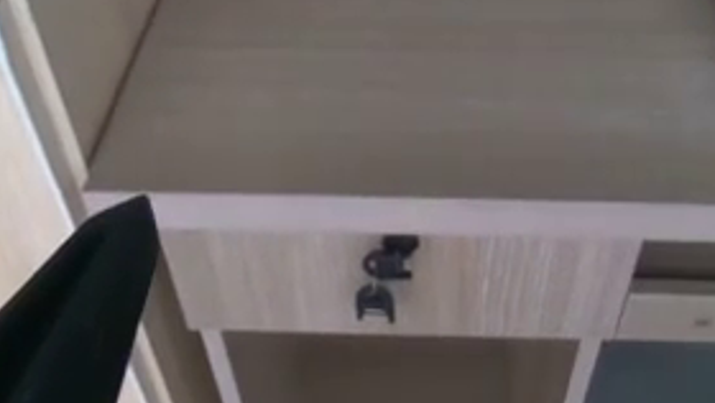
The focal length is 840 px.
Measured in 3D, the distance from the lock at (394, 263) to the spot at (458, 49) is 154 mm.
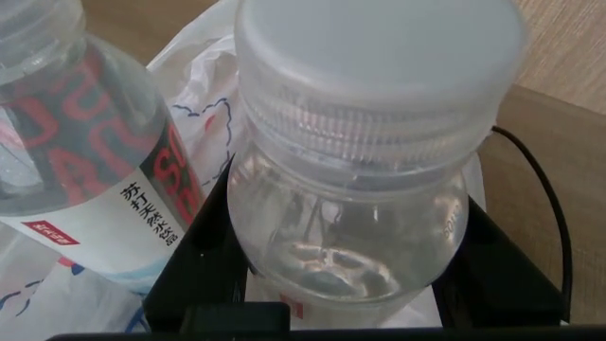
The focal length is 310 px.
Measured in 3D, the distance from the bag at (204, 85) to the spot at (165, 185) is 128 mm.
